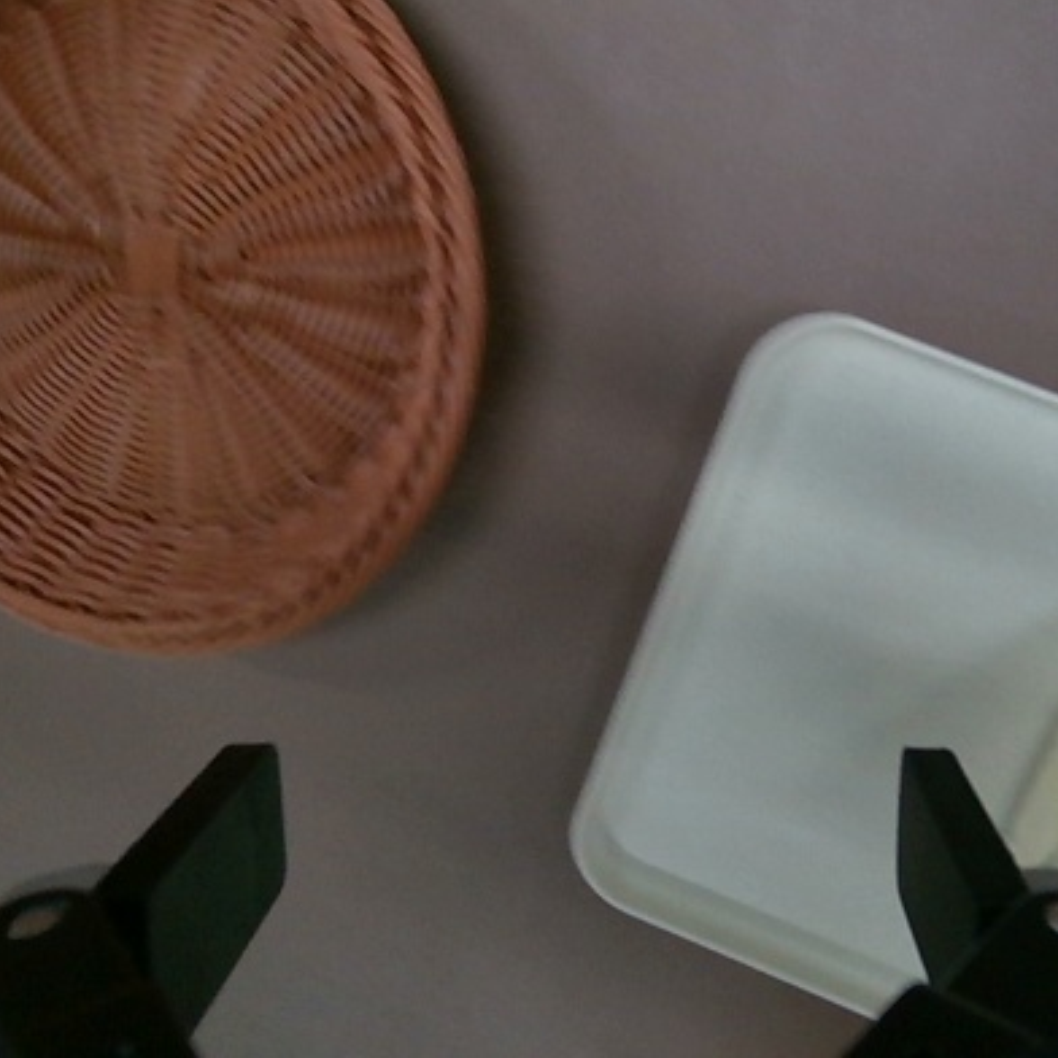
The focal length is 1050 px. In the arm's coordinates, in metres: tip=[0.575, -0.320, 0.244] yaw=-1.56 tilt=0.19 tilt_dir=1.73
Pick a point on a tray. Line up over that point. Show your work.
Tray: at (913, 533)
Spot straight below the gripper: (759, 442)
Offset right in the image ≈ 0.058 m
Offset up in the image ≈ -0.033 m
Image right, in the arm's axes = (cos(yaw), sin(yaw)) = (cos(-1.56), sin(-1.56)) = (0.011, -1.000)
Image up, in the arm's axes = (-sin(yaw), cos(yaw)) = (1.000, 0.011)
Move = offset right · image right + offset up · image up = 0.058 · (0.011, -1.000) + (-0.033) · (1.000, 0.011) = (-0.032, -0.058) m
New position = tip + move = (0.575, -0.320) + (-0.032, -0.058) = (0.543, -0.378) m
Length of the move = √((-0.032)² + (-0.058)²) = 0.066 m
Lined up already (within 0.02 m)? 0.066 ≥ 0.02, so no
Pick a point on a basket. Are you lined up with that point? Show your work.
Basket: at (144, 268)
Spot straight below the gripper: (759, 442)
Offset right in the image ≈ -0.242 m
Offset up in the image ≈ 0.067 m
Image right, in the arm's axes = (cos(yaw), sin(yaw)) = (cos(-1.56), sin(-1.56)) = (0.011, -1.000)
Image up, in the arm's axes = (-sin(yaw), cos(yaw)) = (1.000, 0.011)
Move = offset right · image right + offset up · image up = -0.242 · (0.011, -1.000) + 0.067 · (1.000, 0.011) = (0.064, 0.243) m
New position = tip + move = (0.575, -0.320) + (0.064, 0.243) = (0.639, -0.077) m
Length of the move = √(0.064² + 0.243²) = 0.251 m
Lined up (within 0.02 m)? 0.251 ≥ 0.02, so no
